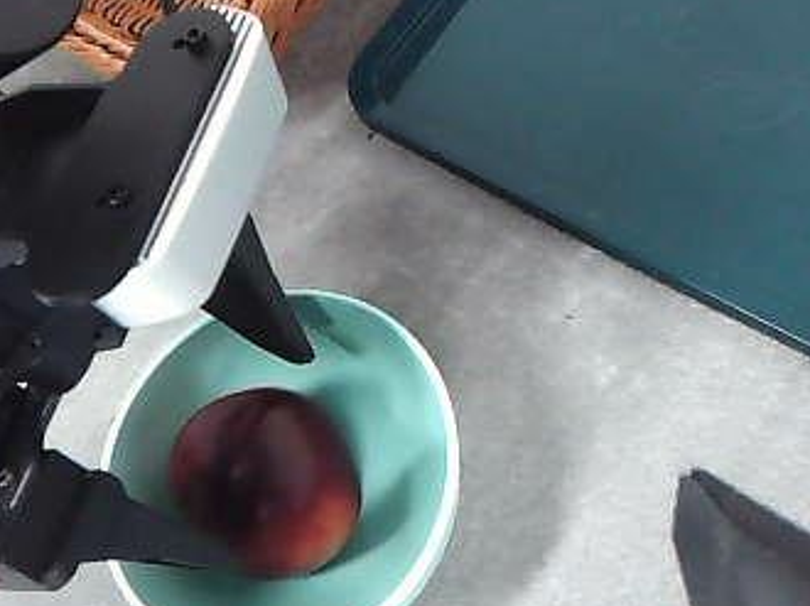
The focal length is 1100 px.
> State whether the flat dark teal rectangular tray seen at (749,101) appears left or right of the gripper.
Right, that's it.
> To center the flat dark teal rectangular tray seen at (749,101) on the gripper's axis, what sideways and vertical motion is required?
Move the gripper 0.156 m right and 0.027 m down.
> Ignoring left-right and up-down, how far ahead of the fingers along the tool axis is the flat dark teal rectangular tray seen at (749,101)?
About 0.297 m.
